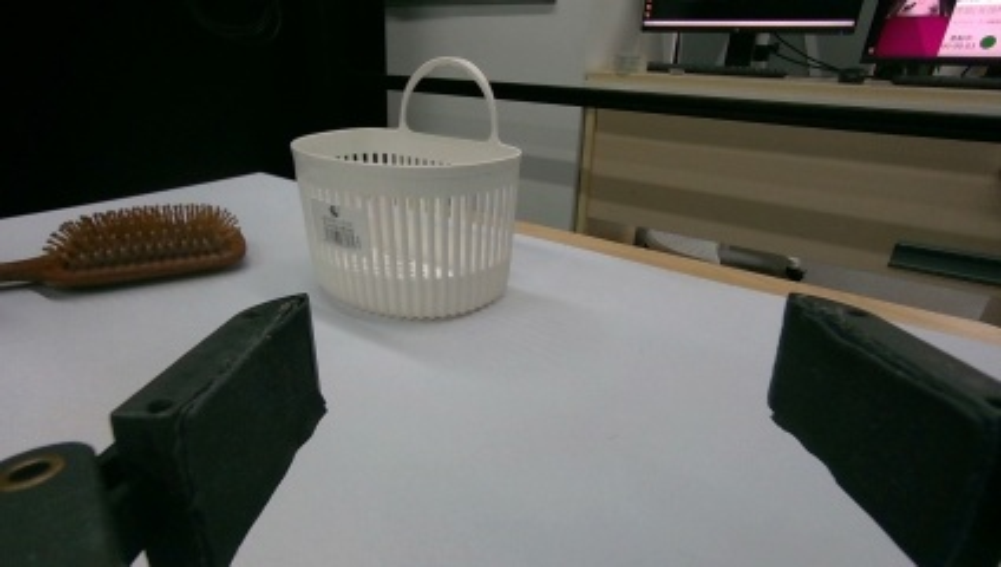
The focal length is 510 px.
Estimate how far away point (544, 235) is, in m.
0.56
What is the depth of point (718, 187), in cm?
134.9
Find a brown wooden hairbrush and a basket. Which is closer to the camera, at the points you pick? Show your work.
Brown wooden hairbrush: pixel (140, 242), depth ≈ 38.3 cm
Basket: pixel (407, 194), depth ≈ 29.0 cm
Comparison: 29.0 < 38.3
Answer: basket
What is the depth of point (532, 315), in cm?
34.5
